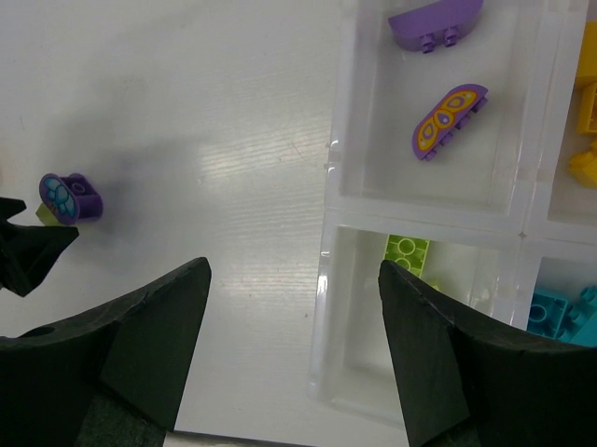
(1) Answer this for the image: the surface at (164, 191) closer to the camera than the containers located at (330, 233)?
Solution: no
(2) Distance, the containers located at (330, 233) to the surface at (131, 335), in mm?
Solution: approx. 169 millimetres
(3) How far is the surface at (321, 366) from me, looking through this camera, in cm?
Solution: approx. 26.0 centimetres
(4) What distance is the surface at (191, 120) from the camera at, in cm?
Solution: approx. 35.2 centimetres
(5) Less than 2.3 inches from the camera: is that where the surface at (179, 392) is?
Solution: no
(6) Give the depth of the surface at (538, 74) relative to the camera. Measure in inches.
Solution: approx. 7.7 inches
